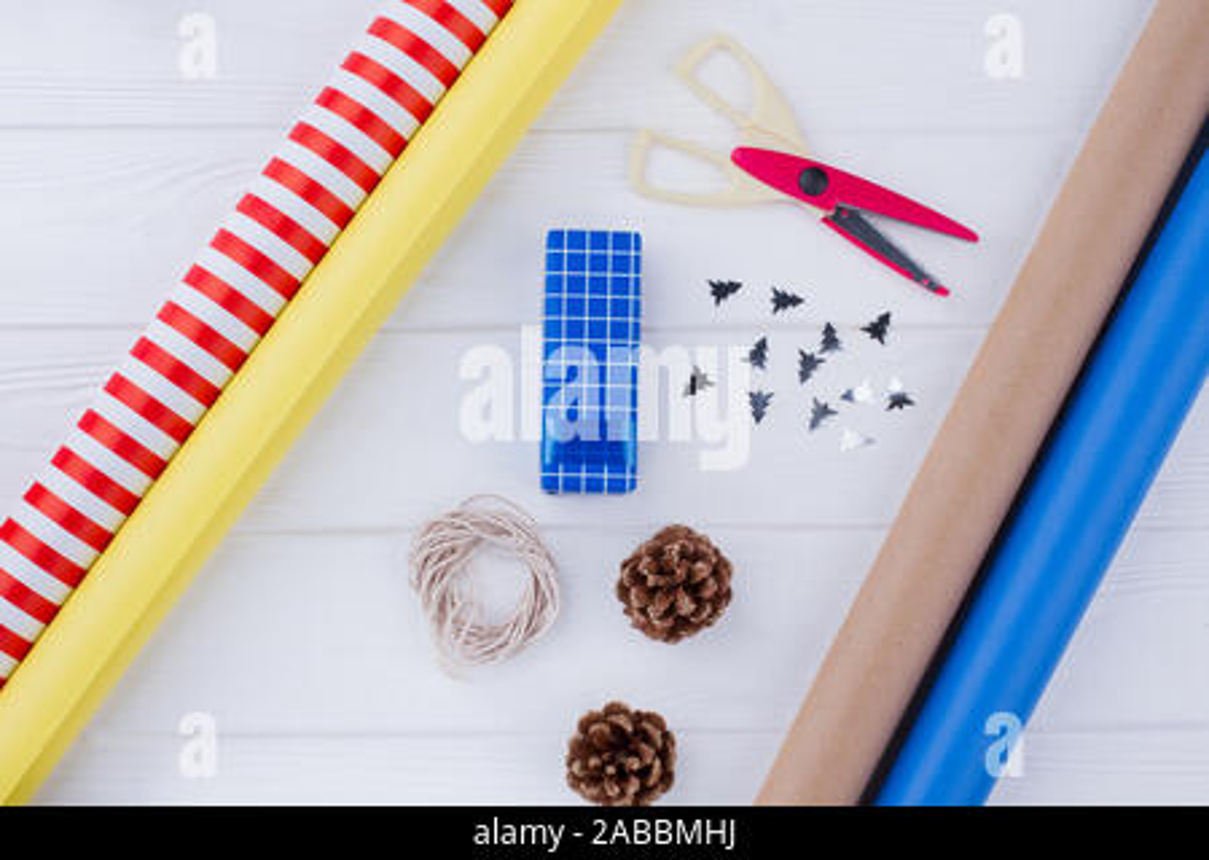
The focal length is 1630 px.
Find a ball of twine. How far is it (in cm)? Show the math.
Location: (460, 589)
Edge pixels: (476, 495), (484, 662)
Size in the image = √((484 − 476)² + (662 − 495)²) = 167 px
Actual size ≈ 7.5 cm
Distance = focal length × actual size ÷ size in the image = 1630 × 7.5 ÷ 167 = 73.2 cm
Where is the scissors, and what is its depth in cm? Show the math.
Location: (785, 170)
Edge pixels: (678, 76), (949, 291)
Size in the image = √((949 − 678)² + (291 − 76)²) = 346 px
Actual size ≈ 15.8 cm
Distance = focal length × actual size ÷ size in the image = 1630 × 15.8 ÷ 346 = 74.4 cm
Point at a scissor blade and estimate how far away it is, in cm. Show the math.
Location: (839, 189)
Edge pixels: (732, 154), (976, 235)
Size in the image = √((976 − 732)² + (235 − 154)²) = 257 px
Actual size ≈ 11.7 cm
Distance = focal length × actual size ÷ size in the image = 1630 × 11.7 ÷ 257 = 74.2 cm
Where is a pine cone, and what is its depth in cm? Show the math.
Location: (675, 584)
Edge pixels: (632, 622), (715, 546)
Size in the image = √((715 − 632)² + (622 − 546)²) = 113 px
Actual size ≈ 5.0 cm
Distance = focal length × actual size ÷ size in the image = 1630 × 5.0 ÷ 113 = 72.1 cm
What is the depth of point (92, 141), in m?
0.752
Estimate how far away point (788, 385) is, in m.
0.752
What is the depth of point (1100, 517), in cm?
71.6
